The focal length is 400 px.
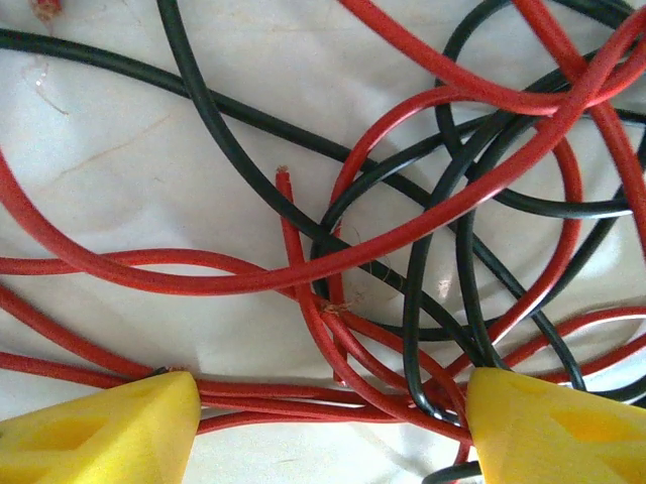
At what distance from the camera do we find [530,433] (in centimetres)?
6.6

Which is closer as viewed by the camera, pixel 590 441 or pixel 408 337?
pixel 590 441

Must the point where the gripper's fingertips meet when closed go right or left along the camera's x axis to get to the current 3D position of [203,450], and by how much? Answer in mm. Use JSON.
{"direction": "left", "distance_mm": 32}

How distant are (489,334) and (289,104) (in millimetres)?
72

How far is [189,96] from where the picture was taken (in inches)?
2.74

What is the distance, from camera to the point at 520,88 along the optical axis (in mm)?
86

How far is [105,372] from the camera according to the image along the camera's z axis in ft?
0.293

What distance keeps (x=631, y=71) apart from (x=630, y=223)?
47 millimetres

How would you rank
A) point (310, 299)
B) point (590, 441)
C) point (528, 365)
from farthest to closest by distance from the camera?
point (528, 365) → point (310, 299) → point (590, 441)

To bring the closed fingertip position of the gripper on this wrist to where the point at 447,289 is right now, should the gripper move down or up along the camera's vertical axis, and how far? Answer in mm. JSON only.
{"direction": "up", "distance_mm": 23}

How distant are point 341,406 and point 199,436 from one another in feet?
0.120

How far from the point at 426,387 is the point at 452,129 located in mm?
62

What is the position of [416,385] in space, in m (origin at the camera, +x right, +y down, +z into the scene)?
(0.020, 0.032, 0.087)

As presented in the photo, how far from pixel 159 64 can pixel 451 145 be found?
58 mm

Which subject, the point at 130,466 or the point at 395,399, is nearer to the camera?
the point at 130,466

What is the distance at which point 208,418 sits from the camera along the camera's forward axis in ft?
0.320

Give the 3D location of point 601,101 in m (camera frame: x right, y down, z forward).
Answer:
(0.053, -0.027, 0.075)

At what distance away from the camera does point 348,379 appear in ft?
0.290

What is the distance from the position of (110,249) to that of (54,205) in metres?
0.013

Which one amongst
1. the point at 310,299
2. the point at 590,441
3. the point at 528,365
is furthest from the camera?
the point at 528,365

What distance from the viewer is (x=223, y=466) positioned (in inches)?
4.06

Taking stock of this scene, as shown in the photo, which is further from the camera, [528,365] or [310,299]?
[528,365]

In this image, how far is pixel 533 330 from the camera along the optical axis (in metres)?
0.107

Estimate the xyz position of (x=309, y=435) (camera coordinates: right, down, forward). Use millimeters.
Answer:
(-4, 51, 105)

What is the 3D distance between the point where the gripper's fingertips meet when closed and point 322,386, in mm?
7

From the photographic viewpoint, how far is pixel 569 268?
0.325 ft

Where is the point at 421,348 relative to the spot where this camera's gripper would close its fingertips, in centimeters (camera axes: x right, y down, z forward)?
(2.3, -0.7, 0.8)
